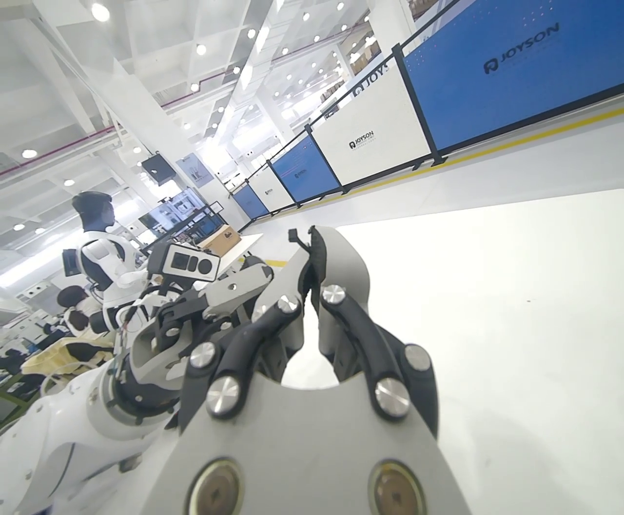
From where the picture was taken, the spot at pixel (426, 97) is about 1943 millimetres away.
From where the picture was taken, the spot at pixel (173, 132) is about 4551 millimetres away.
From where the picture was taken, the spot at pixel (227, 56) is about 5245 millimetres away.
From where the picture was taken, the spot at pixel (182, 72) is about 5085 millimetres away.
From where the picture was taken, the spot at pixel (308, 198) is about 3689 millimetres away.
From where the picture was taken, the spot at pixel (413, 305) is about 355 millimetres away.
